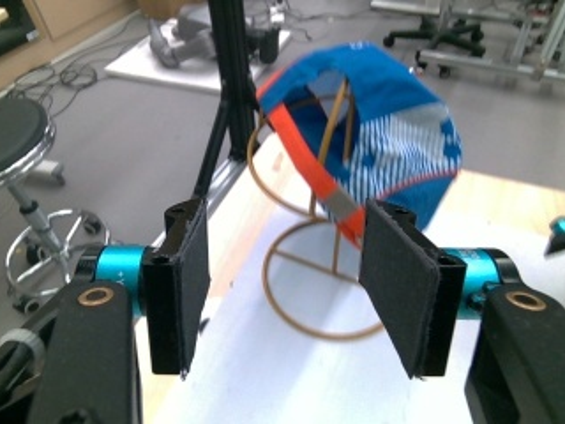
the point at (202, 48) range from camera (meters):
1.88
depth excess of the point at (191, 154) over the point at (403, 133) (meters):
1.30
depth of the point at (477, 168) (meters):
1.43
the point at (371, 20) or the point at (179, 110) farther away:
point at (371, 20)
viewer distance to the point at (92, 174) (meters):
1.49
